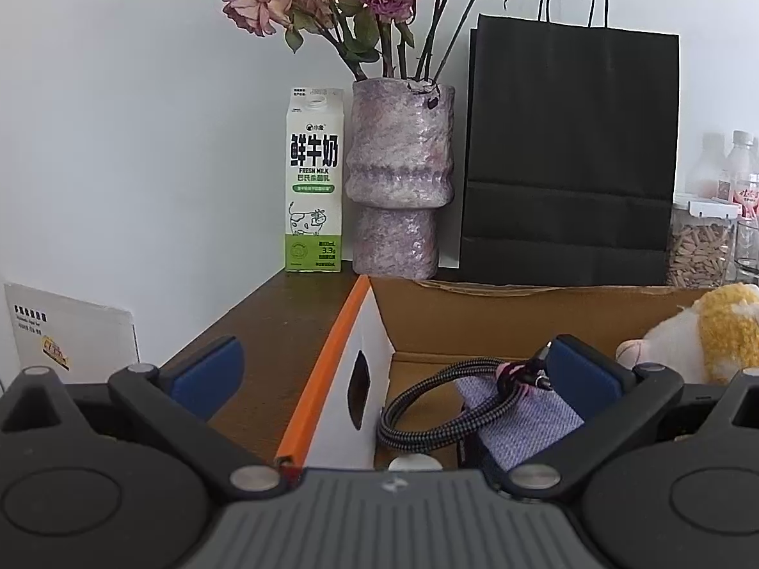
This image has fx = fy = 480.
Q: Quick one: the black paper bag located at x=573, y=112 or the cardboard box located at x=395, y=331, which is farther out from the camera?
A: black paper bag
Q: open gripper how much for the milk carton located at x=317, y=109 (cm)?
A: 7.0
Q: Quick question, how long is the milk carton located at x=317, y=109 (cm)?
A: 23.3
